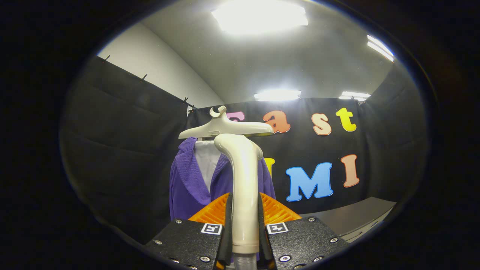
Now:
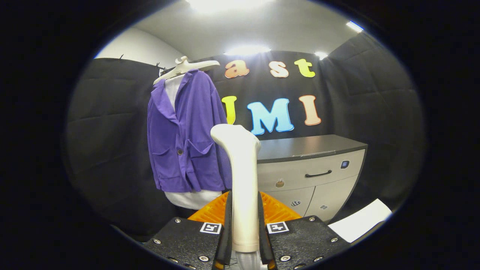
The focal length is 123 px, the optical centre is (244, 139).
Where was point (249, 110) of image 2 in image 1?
[287, 176]
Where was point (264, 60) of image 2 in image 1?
[306, 111]
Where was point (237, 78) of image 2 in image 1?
[276, 135]
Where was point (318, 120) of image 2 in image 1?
[357, 181]
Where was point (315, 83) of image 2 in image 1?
[356, 138]
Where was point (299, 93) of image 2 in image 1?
[341, 153]
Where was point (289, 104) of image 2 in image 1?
[331, 168]
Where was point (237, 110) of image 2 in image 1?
[275, 176]
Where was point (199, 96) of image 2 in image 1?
hidden
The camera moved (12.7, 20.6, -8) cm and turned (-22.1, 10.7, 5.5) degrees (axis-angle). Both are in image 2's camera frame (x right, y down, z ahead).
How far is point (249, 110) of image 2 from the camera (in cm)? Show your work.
Same point in image 1: (287, 176)
Lens distortion: too large to triangulate
Estimated depth ≈ 98.8 cm
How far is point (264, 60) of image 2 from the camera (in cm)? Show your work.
Same point in image 1: (306, 111)
Lens distortion: too large to triangulate
Estimated depth ≈ 94.8 cm
